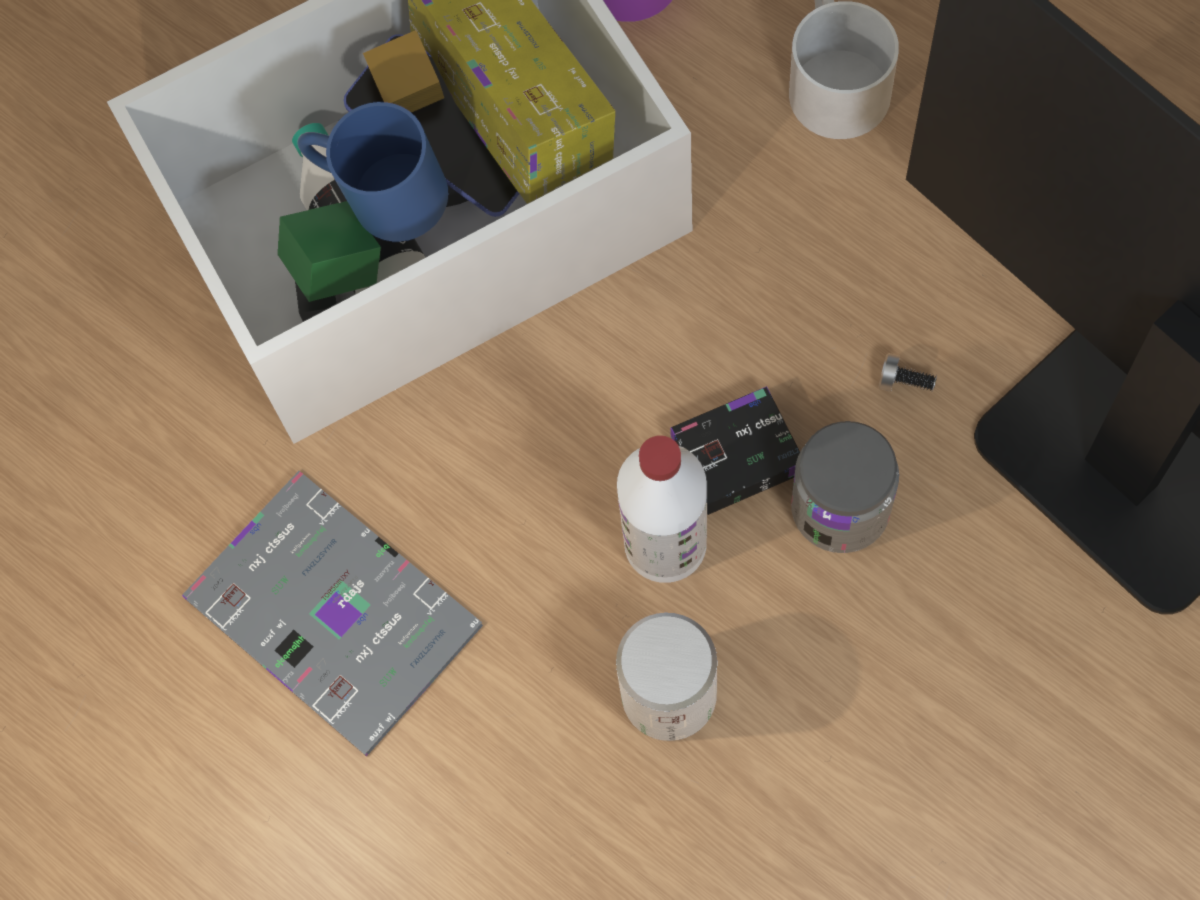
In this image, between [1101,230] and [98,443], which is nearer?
[1101,230]

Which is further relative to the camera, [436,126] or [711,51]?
[711,51]

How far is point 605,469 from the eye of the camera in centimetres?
166.5

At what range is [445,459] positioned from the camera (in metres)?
1.675

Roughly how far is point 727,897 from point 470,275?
1.687 ft

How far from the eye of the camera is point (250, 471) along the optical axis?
5.511 ft

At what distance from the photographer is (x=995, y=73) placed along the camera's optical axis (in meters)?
1.372

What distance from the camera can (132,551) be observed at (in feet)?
5.449

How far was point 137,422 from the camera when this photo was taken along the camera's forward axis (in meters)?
1.700

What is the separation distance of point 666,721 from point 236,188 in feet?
2.015

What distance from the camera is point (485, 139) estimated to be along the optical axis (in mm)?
1634

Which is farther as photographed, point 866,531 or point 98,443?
point 98,443

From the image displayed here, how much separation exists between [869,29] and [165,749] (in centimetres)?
83.2

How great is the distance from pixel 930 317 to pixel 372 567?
0.503 metres

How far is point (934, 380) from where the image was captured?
165.5 centimetres

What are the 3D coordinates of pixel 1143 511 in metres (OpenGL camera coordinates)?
(0.430, -0.049, -1.620)

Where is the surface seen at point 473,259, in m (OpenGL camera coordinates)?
(-0.097, 0.146, -1.569)
